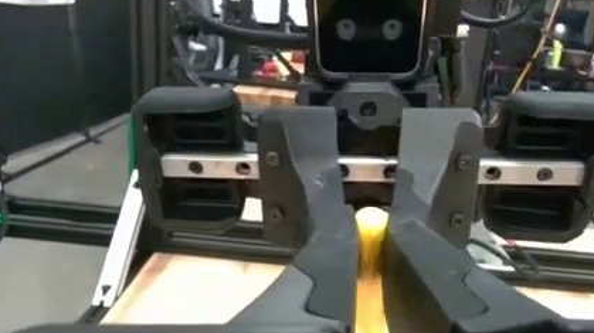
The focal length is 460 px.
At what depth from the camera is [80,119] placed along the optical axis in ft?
12.348

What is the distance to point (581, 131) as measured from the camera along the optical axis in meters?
0.171

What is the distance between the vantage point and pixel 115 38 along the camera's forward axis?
394.5 centimetres

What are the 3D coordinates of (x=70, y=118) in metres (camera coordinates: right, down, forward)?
(-1.740, -0.375, 3.677)

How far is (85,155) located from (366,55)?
3.691 meters

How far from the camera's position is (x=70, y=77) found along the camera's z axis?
3.605 metres

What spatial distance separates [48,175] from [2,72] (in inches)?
28.78

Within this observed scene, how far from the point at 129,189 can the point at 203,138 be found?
0.392 metres

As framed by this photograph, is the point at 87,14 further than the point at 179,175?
Yes

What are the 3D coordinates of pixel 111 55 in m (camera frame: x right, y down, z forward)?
(-1.535, -0.924, 3.929)

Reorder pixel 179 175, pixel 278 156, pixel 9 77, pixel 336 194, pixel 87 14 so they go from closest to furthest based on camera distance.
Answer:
1. pixel 336 194
2. pixel 278 156
3. pixel 179 175
4. pixel 9 77
5. pixel 87 14

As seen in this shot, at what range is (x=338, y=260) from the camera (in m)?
0.076

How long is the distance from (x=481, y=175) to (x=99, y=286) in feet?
1.453

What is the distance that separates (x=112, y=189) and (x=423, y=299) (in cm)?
310.4

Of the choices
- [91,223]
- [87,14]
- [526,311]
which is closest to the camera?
[526,311]

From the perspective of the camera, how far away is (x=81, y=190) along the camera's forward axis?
290.5 centimetres

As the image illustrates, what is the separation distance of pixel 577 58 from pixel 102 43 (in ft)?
13.183

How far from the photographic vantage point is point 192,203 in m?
0.211

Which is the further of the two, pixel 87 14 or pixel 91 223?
pixel 87 14

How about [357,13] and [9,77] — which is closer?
[357,13]

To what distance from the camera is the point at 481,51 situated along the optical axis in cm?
45.8

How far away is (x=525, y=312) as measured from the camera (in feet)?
0.193

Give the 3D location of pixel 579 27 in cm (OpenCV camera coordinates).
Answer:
(269.9, -132.7, 414.6)
